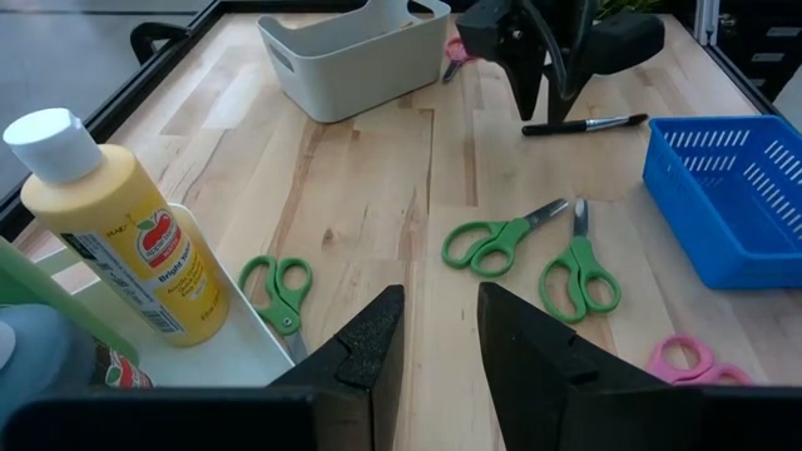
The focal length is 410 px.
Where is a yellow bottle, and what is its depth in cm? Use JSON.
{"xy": [93, 198], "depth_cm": 18.0}
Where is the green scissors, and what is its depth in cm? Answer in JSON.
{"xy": [578, 261], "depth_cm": 31.2}
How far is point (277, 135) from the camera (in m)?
0.443
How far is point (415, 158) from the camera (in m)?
0.410
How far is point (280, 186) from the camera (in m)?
0.388
